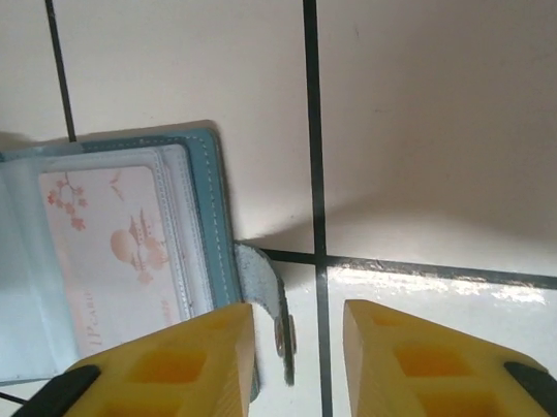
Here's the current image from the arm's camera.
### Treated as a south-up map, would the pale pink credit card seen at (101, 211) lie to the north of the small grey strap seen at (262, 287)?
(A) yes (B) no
B

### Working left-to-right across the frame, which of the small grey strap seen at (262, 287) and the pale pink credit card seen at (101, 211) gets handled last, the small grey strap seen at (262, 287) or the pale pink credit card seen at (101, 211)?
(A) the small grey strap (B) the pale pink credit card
A

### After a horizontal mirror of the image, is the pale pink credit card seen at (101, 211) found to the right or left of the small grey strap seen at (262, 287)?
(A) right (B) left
A

